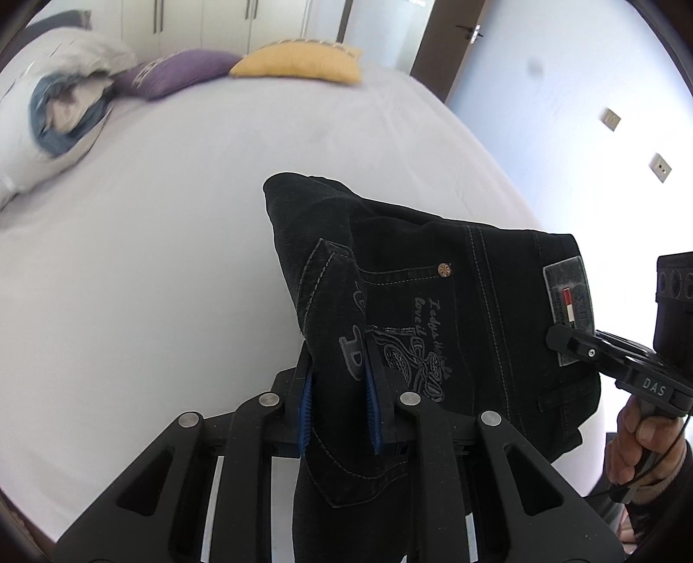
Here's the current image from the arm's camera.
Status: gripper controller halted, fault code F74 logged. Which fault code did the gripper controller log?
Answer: The gripper controller logged fault code F74.
Let me know the depth of pixel (523, 283). Don't use digits.
Answer: seventeen centimetres
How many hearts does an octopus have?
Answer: An octopus has three hearts.
How far does the camera sit from the grey label at (567, 294)? Don't use digits.
Answer: sixteen centimetres
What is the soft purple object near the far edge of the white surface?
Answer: A cushion or pillow
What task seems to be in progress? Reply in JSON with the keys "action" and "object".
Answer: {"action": "handling with grippers", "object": "dark garment"}
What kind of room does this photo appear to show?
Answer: It appears to show a bedroom.
By what amount is the bed at (151, 259) deeper than pixel (235, 373)? Don't use digits.
Answer: four centimetres
